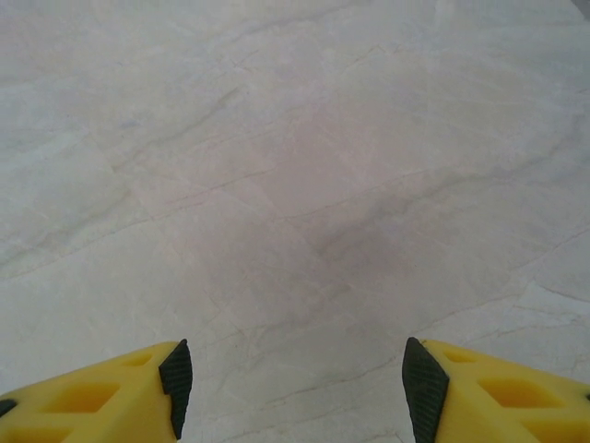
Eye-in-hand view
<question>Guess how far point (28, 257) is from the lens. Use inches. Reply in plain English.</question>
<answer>Roughly 8.0 inches from the viewpoint.</answer>
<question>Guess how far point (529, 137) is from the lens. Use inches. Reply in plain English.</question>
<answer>Roughly 8.1 inches from the viewpoint.</answer>
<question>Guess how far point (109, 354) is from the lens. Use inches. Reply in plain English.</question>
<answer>Roughly 6.9 inches from the viewpoint.</answer>
